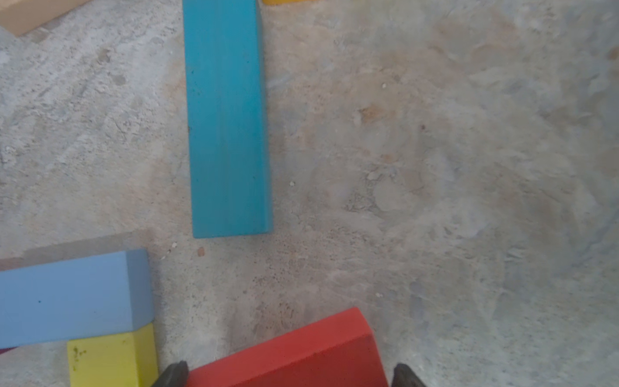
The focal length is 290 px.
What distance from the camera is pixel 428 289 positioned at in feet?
0.385

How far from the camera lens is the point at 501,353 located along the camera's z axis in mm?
115

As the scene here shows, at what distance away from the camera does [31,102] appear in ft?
0.421

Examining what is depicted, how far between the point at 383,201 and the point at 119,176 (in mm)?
114

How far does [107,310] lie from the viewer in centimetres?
10.4

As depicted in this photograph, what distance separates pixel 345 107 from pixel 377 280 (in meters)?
0.067

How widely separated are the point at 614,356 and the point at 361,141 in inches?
4.61

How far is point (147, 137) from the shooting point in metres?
0.126

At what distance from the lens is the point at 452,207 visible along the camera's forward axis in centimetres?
12.0

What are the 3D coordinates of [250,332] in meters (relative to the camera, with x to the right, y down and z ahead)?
(-0.025, 0.053, 0.117)

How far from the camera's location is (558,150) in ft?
0.399

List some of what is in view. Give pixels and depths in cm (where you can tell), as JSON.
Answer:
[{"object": "red block", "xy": [288, 352]}, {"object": "teal block", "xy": [227, 112], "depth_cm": 11.1}]

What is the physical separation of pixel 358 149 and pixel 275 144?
0.034 meters

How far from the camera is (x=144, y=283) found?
0.114 metres

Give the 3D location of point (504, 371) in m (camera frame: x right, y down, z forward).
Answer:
(0.073, 0.062, 0.114)
